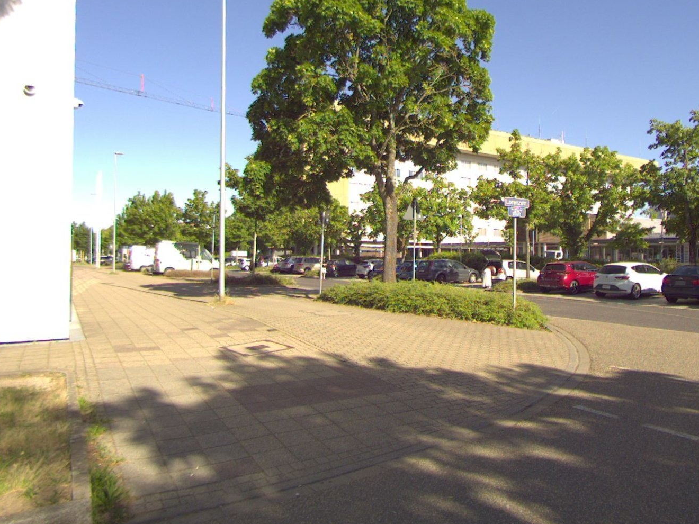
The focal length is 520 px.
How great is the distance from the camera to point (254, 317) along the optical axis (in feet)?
33.6

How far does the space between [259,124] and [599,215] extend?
2654cm

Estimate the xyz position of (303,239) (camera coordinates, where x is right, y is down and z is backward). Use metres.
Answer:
(-6.46, -3.05, -73.86)

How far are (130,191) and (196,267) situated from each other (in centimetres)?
2156

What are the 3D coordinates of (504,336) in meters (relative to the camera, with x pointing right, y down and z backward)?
(2.76, 1.28, -9.17)

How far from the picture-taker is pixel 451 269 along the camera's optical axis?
3202cm

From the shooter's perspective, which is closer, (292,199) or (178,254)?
(292,199)

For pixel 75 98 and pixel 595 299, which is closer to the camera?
pixel 75 98

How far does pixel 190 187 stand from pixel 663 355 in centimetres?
3583

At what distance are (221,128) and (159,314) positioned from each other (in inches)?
221

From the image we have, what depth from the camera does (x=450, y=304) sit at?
12.1 m

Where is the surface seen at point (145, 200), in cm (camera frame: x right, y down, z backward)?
(-2130, -623, -5578)

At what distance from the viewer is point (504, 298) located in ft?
38.3

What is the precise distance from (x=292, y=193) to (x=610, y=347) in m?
10.2

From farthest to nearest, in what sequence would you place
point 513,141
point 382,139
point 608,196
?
point 608,196
point 513,141
point 382,139

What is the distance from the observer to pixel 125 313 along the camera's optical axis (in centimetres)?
1134

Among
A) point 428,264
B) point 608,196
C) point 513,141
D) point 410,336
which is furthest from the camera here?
point 608,196

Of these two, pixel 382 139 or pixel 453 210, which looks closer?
pixel 382 139

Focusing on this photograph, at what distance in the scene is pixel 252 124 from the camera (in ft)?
52.0

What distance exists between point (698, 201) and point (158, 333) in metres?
28.9

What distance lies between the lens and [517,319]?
446 inches

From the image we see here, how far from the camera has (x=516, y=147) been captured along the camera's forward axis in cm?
2688

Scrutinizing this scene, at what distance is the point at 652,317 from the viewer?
12.2 meters
